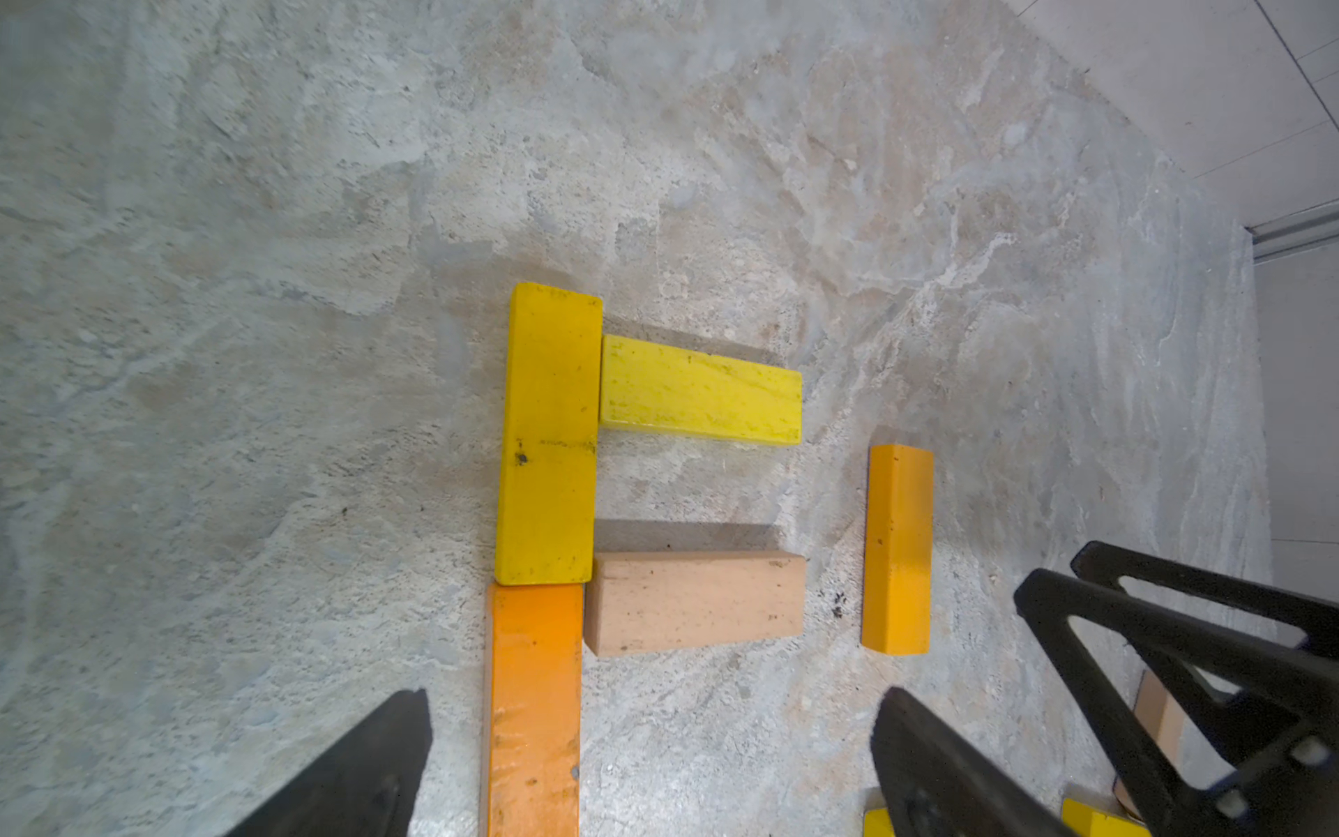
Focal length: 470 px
the depth at the orange block seen at (532, 678), in mm? A rough figure will do. Just the number. Answer: 143
Give your best guess for how wide the yellow side bar seen at (667, 390) is. Answer in mm. A rough figure will do. Just the number. Answer: 29
Estimate the real-world distance between the orange block seen at (532, 678) and the yellow side bar seen at (667, 390). Answer in mm. A rough figure will do. Just the number. Answer: 97
Give the depth of the yellow side bar seen at (667, 390) relative to the camera. Answer in mm. A rough figure will do. Just the number. Answer: 166
